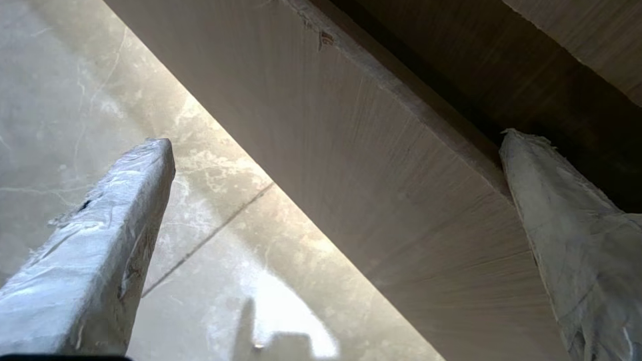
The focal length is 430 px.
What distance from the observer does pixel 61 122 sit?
57.3 centimetres

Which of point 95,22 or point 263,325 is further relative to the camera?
point 95,22

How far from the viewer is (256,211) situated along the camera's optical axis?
1.741 feet

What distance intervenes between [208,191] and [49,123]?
253 mm

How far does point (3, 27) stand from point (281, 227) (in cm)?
53.1

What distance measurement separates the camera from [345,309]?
1.605 ft

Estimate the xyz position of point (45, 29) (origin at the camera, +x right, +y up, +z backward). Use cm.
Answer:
(-41.5, 22.8, -62.4)

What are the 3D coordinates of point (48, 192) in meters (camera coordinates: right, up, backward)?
(-0.354, -0.016, -0.540)

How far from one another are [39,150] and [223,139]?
0.249m

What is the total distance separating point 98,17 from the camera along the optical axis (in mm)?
631

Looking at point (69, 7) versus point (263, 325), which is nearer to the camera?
point (263, 325)

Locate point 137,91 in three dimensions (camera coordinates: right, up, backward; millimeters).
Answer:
(-257, 124, -589)

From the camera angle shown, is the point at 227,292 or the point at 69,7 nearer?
the point at 227,292

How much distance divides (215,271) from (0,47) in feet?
1.566

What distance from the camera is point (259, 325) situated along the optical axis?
483 millimetres

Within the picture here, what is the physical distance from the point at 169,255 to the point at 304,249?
164 mm

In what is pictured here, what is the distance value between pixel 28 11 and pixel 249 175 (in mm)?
446

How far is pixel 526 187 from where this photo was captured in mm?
106

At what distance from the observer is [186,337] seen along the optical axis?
47.9 centimetres

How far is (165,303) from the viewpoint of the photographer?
19.38 inches

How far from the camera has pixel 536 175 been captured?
10.4 cm
